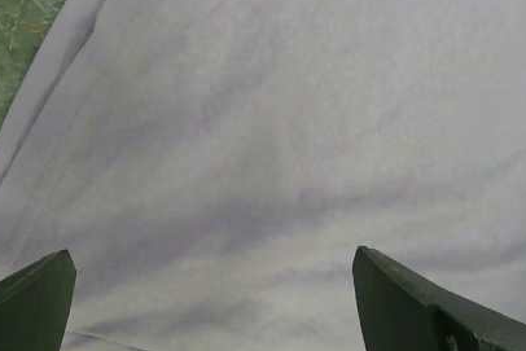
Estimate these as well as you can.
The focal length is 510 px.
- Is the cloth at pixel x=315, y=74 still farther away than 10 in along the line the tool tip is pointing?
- no
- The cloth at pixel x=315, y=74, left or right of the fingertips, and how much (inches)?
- 2.1 in right
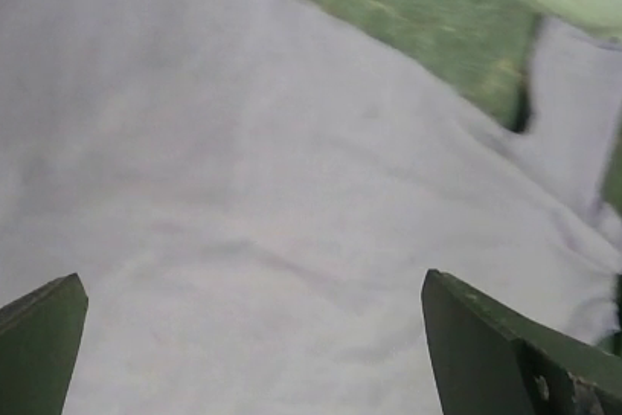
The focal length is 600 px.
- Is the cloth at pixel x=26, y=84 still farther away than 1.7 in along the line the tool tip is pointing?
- yes
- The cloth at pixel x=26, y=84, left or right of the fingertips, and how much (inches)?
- 3.0 in left
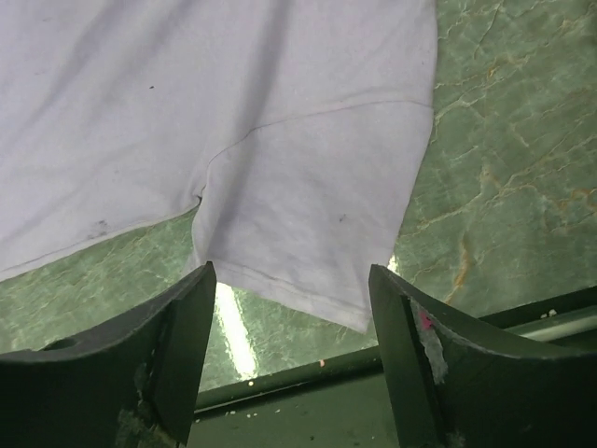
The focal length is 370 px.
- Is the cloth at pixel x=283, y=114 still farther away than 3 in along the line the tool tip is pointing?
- yes
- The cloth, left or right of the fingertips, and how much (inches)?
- 0.3 in left
